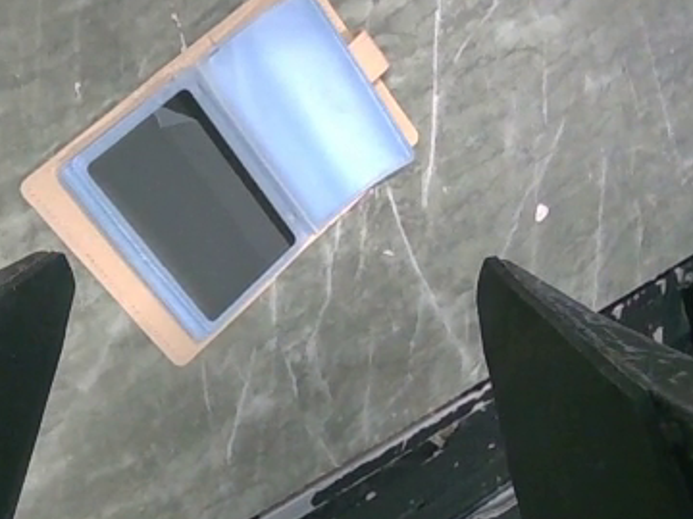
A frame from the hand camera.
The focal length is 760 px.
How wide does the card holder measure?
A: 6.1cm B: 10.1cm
B
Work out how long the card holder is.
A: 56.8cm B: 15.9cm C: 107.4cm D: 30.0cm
B
